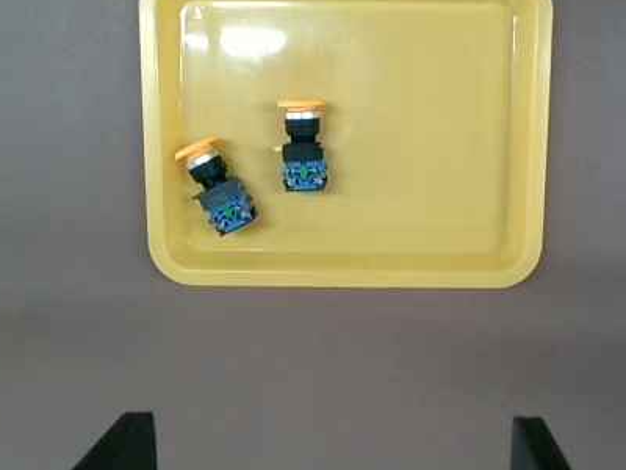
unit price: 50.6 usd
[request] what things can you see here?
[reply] there are two push-button switches with orange tops, a yellow tray, a grey surface and two dark gripper tips.
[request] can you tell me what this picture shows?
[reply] it's a view from above of a yellow tray on a grey surface with two orange-topped push-button switches lying in it, and dark gripper tips at the bottom edge.
[request] What's the depth of the spot at (99, 94) in this frame?
[reply] Approx. 54.1 cm.
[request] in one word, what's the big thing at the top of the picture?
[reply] tray
[request] Out of the spot at (307, 85) and the spot at (537, 459), which one is the farther away?
[reply] The spot at (307, 85).
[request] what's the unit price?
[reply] the unit price is 50.6 usd.
